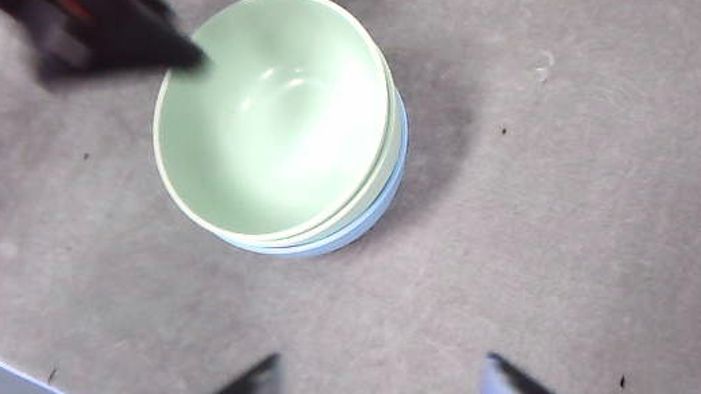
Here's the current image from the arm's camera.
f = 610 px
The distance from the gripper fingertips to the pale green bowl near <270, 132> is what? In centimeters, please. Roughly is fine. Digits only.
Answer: 28
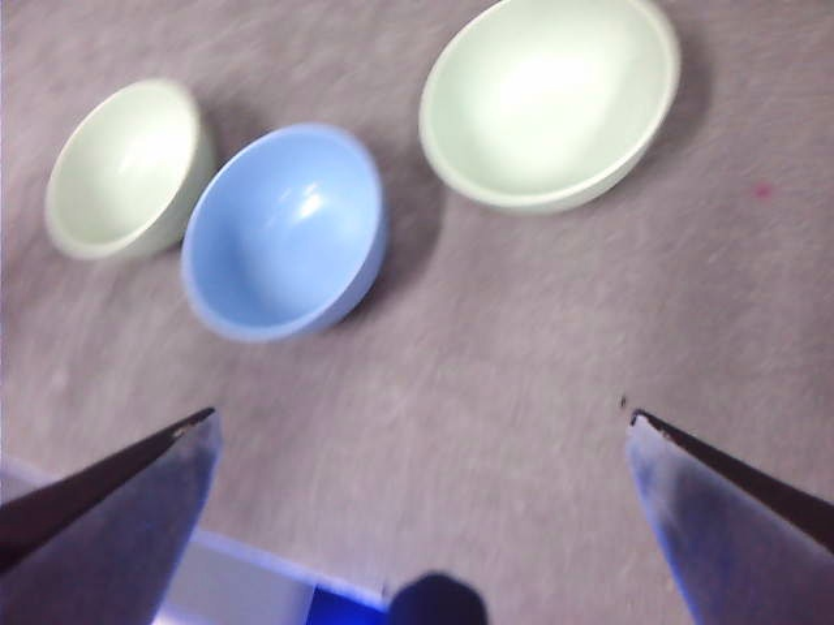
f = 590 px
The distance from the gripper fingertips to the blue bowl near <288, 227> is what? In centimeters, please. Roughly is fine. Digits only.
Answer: 31
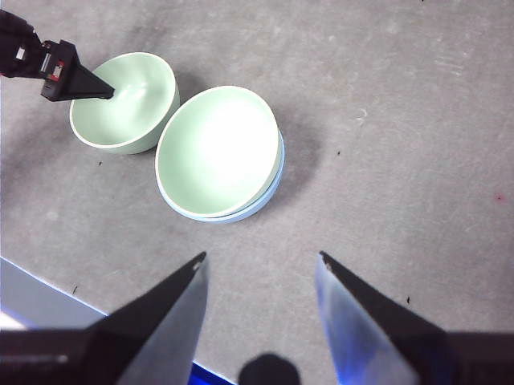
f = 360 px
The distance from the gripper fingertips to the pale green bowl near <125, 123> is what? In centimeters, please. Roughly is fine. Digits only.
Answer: 41
